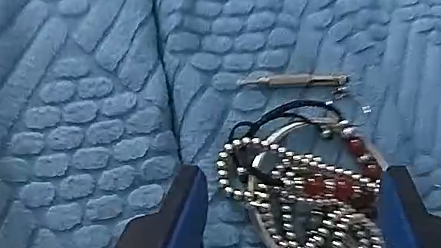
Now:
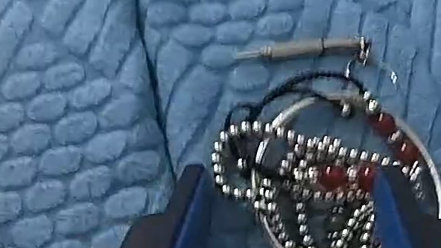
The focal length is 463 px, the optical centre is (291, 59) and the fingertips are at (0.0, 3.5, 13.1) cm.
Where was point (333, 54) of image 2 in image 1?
[317, 86]
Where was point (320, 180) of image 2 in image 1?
[304, 188]
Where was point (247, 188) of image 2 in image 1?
[245, 190]
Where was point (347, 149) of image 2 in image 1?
[326, 164]
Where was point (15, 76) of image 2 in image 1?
[52, 82]
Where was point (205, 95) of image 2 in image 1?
[213, 112]
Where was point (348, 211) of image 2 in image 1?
[324, 214]
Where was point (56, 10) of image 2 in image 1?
[89, 29]
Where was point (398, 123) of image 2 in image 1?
[368, 147]
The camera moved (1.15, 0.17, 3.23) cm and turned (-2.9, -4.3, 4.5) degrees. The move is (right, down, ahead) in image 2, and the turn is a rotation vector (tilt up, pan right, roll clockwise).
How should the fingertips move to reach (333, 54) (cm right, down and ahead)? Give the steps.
In image 1: (317, 86)
Lens distortion: small
Corrected for the turn = (317, 86) rotated by (2.9, 4.3, -4.5) degrees = (353, 59)
Disparity in x = 353 - 333 = 20 px
Pixels from centre = 353 - 291 = 62 px
Depth = (focal length * move right - pixels from centre * move ahead) / disparity = (463 * 1.15 - 62 * 3.23) / 20 = (532.45 - 200.26) / 20 = 332.19 / 20 = 16.6 cm
Right of the camera = (x - centre x) * depth / focal length = (333 - 291) * 16.6 / 463 = 1.5 cm
Down from the camera = (y - centre y) * depth / focal length = (54 - 59) * 16.6 / 463 = -0.2 cm
From the fingertips = (right, down, depth) - fingertips = (1.5, -0.2, 16.6) - (0.0, 3.5, 13.1) = (1.5, -3.7, 3.5) cm
Between the fingers? no
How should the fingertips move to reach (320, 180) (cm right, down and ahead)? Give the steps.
In image 1: (304, 188)
Lens distortion: small
Corrected for the turn = (304, 188) rotated by (2.9, 4.3, -4.5) degrees = (348, 161)
Disparity in x = 348 - 320 = 28 px
Pixels from centre = 348 - 291 = 57 px
Depth = (focal length * move right - pixels from centre * move ahead) / disparity = (463 * 1.15 - 57 * 3.23) / 28 = (532.45 - 184.11) / 28 = 348.34 / 28 = 12.4 cm
Right of the camera = (x - centre x) * depth / focal length = (320 - 291) * 12.4 / 463 = 0.8 cm
Down from the camera = (y - centre y) * depth / focal length = (180 - 59) * 12.4 / 463 = 3.2 cm
From the fingertips = (right, down, depth) - fingertips = (0.8, 3.2, 12.4) - (0.0, 3.5, 13.1) = (0.8, -0.3, -0.7) cm
Between the fingers? yes
